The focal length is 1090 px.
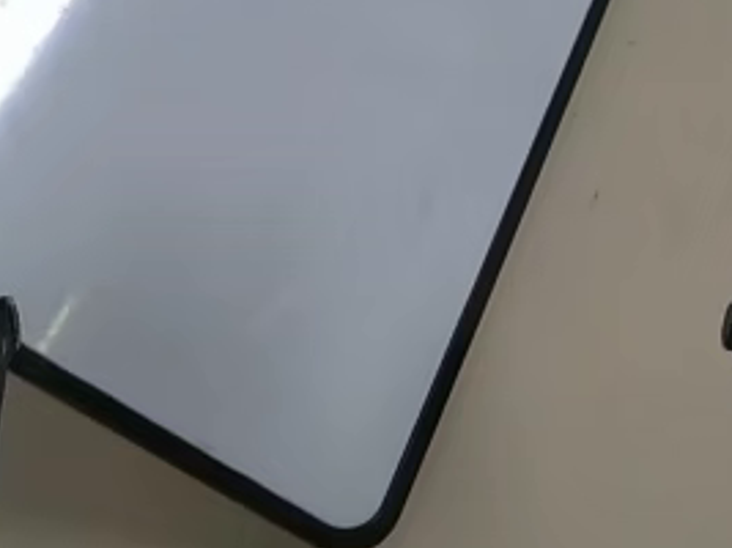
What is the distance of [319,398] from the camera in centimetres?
22.1

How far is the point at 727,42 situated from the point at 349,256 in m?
0.115

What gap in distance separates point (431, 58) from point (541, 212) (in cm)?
4.4

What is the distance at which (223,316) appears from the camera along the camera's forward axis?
0.215m

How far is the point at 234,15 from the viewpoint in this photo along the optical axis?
0.231 m

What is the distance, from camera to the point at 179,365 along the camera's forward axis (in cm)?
20.9

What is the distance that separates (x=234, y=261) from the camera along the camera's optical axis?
0.219m

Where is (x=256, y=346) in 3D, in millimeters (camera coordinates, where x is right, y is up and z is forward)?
(-22, -14, 217)

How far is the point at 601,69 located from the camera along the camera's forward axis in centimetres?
27.5

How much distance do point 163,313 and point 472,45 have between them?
10.2cm

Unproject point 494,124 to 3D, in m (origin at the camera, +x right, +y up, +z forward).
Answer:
(0.030, 0.035, 0.256)

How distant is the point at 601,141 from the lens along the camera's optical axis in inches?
10.41

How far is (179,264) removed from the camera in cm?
21.3

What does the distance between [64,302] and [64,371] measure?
0.013 metres

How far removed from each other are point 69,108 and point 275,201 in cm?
4.6

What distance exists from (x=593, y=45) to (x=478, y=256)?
7.2 cm

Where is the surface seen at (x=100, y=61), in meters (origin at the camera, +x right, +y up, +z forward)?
(-0.054, 0.043, 0.214)

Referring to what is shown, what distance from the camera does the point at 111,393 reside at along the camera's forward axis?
0.202 metres
